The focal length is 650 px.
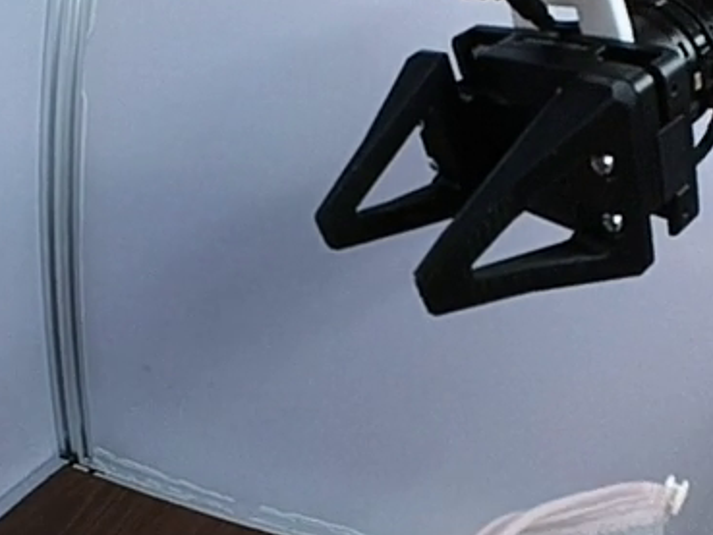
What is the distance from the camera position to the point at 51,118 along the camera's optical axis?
1.958 ft

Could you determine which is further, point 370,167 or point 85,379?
point 85,379

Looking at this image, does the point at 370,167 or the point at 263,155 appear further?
the point at 263,155

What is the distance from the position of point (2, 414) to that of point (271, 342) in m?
0.296

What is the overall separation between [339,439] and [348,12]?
1.291 ft

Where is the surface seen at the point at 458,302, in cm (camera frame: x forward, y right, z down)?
(17.6, 2.8, 1.0)

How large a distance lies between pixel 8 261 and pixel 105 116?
0.565 ft

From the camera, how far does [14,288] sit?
59.5 centimetres

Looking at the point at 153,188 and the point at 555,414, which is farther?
the point at 153,188

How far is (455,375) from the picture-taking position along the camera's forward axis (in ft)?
1.871

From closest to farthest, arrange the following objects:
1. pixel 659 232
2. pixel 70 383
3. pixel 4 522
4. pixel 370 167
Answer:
pixel 370 167 → pixel 659 232 → pixel 4 522 → pixel 70 383

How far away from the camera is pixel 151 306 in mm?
637

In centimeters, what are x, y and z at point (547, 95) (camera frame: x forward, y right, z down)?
(19.5, 6.0, -5.5)

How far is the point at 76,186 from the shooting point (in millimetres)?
624

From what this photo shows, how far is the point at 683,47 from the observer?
20.5cm

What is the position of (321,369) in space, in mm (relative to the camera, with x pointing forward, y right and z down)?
(604, -33, 96)

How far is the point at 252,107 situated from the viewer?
1.846 feet

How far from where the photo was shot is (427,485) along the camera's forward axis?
1.980 ft

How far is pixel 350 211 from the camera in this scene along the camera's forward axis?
0.723 ft

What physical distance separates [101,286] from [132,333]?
59mm

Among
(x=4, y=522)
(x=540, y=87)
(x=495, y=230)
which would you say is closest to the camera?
(x=495, y=230)

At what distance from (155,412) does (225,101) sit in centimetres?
33.5

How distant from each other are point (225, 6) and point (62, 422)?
482 mm
